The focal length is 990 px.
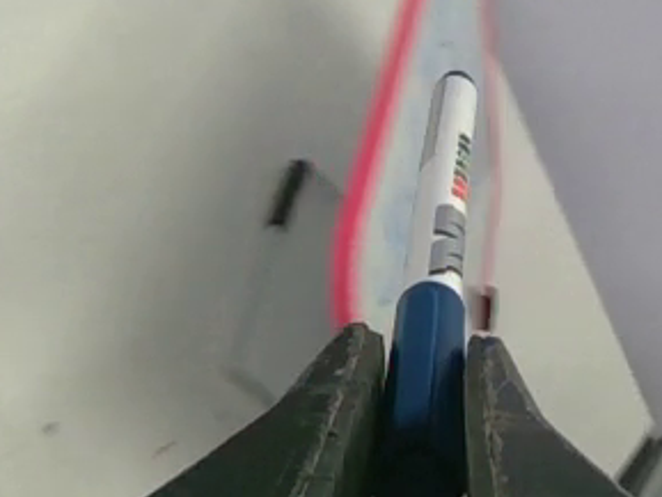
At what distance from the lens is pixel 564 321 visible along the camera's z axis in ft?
2.554

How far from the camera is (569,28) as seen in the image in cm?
86.8

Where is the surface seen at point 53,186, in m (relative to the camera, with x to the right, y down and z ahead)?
(-0.116, -0.026, 0.439)

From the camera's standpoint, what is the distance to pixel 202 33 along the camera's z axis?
55.4 centimetres

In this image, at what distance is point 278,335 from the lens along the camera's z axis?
1.687 feet

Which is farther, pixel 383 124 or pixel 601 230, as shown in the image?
pixel 601 230

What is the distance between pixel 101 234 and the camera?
17.75 inches

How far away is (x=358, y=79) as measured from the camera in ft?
2.189

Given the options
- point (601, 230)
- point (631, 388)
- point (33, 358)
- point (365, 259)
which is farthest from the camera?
point (601, 230)

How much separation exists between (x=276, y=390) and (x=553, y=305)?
344 millimetres

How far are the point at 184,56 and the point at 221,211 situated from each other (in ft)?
0.288

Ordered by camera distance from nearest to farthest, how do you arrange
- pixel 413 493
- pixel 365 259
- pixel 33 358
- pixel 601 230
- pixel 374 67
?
1. pixel 413 493
2. pixel 365 259
3. pixel 33 358
4. pixel 374 67
5. pixel 601 230

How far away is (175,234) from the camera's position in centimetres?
48.5

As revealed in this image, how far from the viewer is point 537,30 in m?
0.883

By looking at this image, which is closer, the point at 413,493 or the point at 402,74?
the point at 413,493

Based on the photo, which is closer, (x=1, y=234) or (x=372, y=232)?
(x=372, y=232)

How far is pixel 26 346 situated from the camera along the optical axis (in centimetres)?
40.2

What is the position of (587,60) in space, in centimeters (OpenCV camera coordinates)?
(23.0, -16.8, 86.5)

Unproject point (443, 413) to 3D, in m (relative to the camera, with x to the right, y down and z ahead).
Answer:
(0.015, 0.022, 0.131)

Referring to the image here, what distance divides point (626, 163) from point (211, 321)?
0.513 m

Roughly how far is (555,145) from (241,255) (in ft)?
1.536

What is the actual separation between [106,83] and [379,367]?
38.5 cm

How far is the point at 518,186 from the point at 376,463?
27.42 inches
